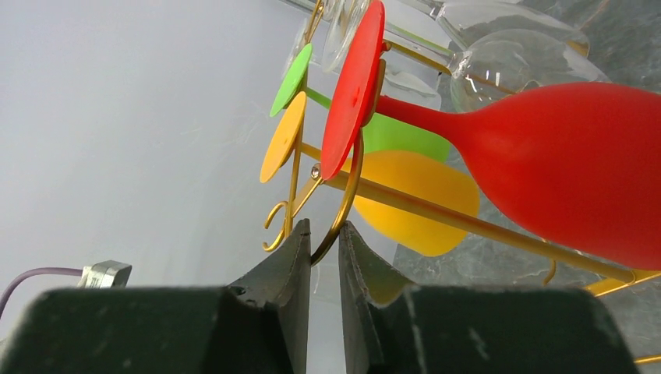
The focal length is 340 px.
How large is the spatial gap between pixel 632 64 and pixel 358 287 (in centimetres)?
46.2

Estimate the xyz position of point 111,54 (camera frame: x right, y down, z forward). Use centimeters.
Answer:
(-39.8, -24.6, 61.2)

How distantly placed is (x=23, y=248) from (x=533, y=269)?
80.0 centimetres

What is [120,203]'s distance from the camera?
62.1cm

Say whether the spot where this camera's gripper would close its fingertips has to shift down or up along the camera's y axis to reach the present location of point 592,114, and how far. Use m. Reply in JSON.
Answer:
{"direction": "up", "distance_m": 0.046}

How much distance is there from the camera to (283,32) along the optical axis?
0.70 m

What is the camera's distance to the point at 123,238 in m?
0.62

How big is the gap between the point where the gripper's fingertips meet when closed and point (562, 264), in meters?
0.35

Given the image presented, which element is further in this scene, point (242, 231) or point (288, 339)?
point (242, 231)

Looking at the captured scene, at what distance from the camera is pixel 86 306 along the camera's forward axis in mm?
32

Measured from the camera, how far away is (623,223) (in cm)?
13.3

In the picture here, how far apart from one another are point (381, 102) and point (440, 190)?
0.15m

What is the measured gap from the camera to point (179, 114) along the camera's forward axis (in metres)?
0.65

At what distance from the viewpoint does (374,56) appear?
114mm

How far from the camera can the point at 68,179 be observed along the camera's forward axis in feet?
1.96

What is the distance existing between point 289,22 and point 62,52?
41.9 cm

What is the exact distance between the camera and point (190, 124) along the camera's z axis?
0.65 m

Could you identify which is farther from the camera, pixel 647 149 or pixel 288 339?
pixel 647 149

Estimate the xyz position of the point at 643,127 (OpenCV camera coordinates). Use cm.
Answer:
(11.7, -2.3, 12.5)

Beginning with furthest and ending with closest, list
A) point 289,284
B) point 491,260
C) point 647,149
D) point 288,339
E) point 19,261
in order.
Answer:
1. point 19,261
2. point 491,260
3. point 647,149
4. point 289,284
5. point 288,339

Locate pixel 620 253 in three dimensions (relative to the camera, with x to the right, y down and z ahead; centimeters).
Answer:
(12.8, 2.9, 14.6)

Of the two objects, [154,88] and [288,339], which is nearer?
[288,339]

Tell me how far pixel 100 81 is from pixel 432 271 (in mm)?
687

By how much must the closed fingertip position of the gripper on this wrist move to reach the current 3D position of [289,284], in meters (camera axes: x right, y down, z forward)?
(-0.008, 0.005, -0.070)

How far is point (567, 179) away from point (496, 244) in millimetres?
375

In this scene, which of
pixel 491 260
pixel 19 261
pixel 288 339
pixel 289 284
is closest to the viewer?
pixel 288 339

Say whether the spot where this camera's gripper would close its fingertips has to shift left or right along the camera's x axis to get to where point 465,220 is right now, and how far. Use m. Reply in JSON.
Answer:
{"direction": "right", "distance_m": 0.083}
